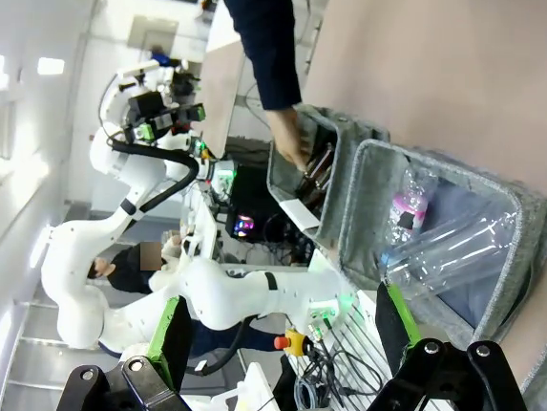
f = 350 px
[request] Seen from the camera, which is farther off, point (424, 343) or point (537, 64)?
[A] point (537, 64)
[B] point (424, 343)
[reply] A
[request] 200 centimeters — is point (222, 305) closer than that to the camera?
[A] Yes
[B] No
[reply] A
[request] What's nearer the camera in this picture, point (471, 310) or point (40, 140)?
[A] point (471, 310)
[B] point (40, 140)
[reply] A
[request] what is the distance from camera to point (49, 356) minus the distance to point (210, 270)
[A] 181.3 centimeters
[B] 89.4 centimeters
[C] 745.4 centimeters
[D] 367.7 centimeters
[reply] A
